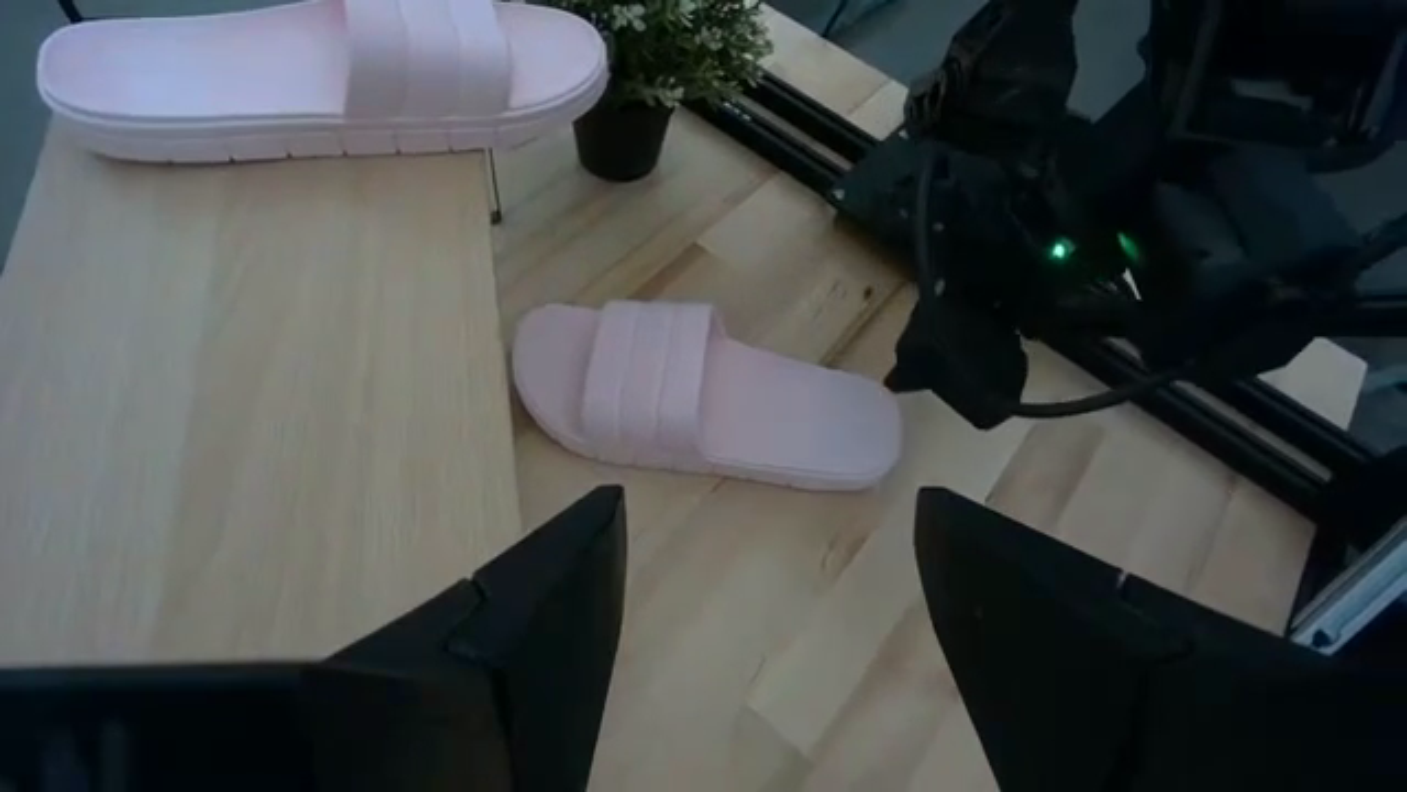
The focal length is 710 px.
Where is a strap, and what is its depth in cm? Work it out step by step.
Location: (651, 333)
Opposite edges: (632, 461), (665, 301)
Size in the image = √((665 - 632)² + (461 - 301)²) = 163 px
Real size ≈ 10.1 cm
Depth = focal length × real size / size in the image = 710 × 10.1 / 163 = 44.0 cm
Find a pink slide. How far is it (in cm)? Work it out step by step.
Location: (647, 392)
Opposite edges: (696, 471), (717, 319)
Size in the image = √((717 - 696)² + (471 - 319)²) = 153 px
Real size ≈ 9.7 cm
Depth = focal length × real size / size in the image = 710 × 9.7 / 153 = 45.0 cm
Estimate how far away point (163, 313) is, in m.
0.30
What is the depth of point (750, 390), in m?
0.46
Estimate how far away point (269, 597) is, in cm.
25.1
